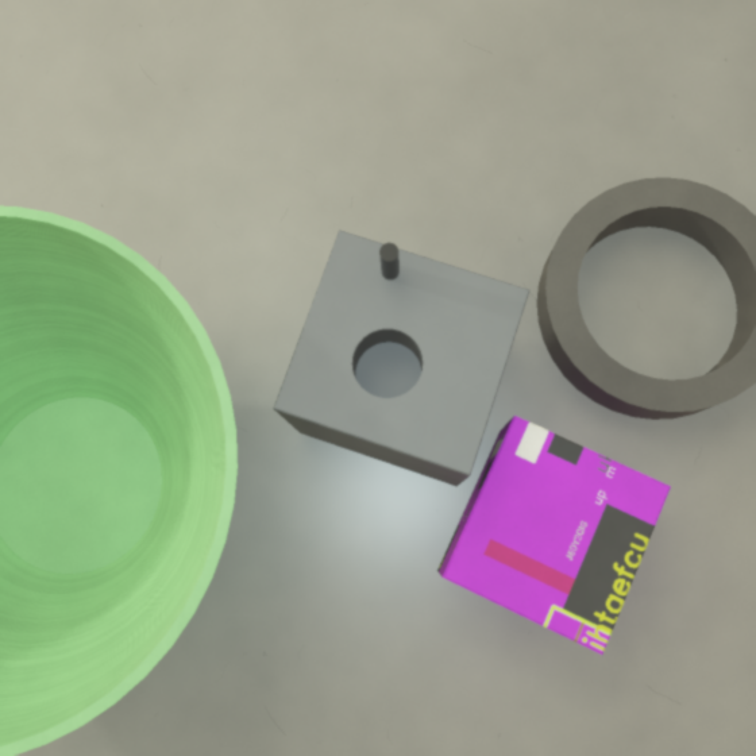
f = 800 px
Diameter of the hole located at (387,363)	2.5 centimetres
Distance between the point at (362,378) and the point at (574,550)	10.1 centimetres
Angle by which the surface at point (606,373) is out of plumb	90°
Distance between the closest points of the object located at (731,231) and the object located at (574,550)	2.9 centimetres
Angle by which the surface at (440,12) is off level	0°
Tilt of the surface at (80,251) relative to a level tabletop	73°
